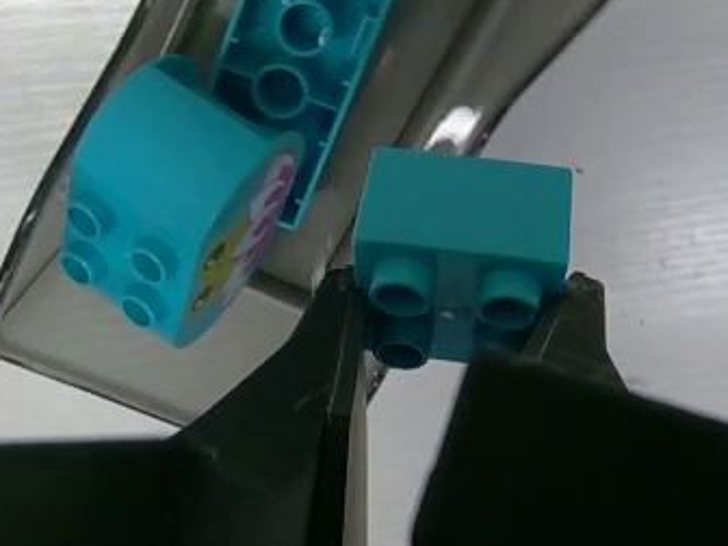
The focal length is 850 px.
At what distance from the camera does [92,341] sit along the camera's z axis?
0.833 ft

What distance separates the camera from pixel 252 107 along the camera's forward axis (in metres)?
0.200

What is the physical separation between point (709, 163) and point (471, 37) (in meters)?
0.078

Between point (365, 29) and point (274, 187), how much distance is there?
42mm

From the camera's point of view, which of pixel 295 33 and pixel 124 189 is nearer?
pixel 124 189

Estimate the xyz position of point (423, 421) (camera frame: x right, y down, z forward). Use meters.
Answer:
(0.019, 0.046, 0.270)

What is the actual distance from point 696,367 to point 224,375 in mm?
145

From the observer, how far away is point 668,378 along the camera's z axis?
264mm

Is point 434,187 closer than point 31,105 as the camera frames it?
Yes

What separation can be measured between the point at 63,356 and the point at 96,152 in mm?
104

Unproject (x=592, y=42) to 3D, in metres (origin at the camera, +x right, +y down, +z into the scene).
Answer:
(0.060, -0.061, 0.217)

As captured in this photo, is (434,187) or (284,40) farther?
(284,40)

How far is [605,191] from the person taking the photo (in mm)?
236

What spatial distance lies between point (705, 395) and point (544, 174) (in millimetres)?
169

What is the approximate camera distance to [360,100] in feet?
0.734

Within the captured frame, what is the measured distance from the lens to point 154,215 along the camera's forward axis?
0.557 feet

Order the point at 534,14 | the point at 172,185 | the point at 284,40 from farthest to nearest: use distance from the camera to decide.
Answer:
1. the point at 534,14
2. the point at 284,40
3. the point at 172,185

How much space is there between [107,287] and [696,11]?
161mm

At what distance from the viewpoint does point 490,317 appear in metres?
0.128

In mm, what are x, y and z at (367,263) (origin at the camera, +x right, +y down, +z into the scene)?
(1, -2, 128)

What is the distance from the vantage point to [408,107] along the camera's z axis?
8.83 inches

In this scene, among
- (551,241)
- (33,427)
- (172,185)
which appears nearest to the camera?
(551,241)

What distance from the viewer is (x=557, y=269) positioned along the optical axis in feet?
0.406
